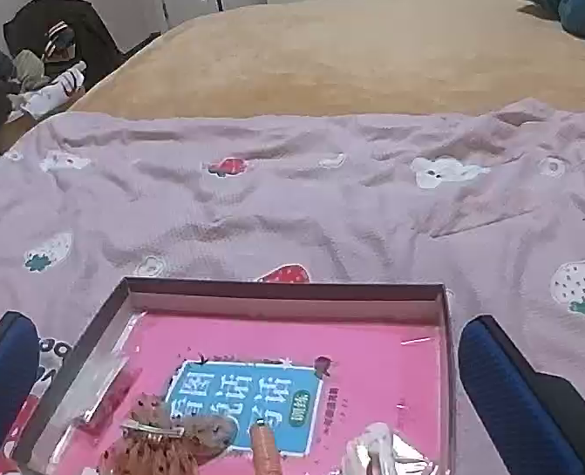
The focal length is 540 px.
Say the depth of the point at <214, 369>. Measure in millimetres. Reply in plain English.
The point at <214, 369> lies at roughly 443 millimetres from the camera.
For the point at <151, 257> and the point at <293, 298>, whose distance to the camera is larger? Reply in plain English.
Checking the point at <151, 257> against the point at <293, 298>, the farther from the camera turns out to be the point at <151, 257>.
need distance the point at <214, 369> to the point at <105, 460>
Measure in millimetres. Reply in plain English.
The distance of the point at <214, 369> from the point at <105, 460> is about 128 millimetres.
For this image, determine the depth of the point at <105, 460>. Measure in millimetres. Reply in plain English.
Relative to the camera, the point at <105, 460> sits at a depth of 347 millimetres.
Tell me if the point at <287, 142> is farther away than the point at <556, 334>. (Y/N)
Y.
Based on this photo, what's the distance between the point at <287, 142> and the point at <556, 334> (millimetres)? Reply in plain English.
Between the point at <287, 142> and the point at <556, 334>, the distance is 462 millimetres.
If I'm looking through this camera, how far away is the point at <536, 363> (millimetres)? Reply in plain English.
The camera sees the point at <536, 363> at a depth of 385 millimetres.
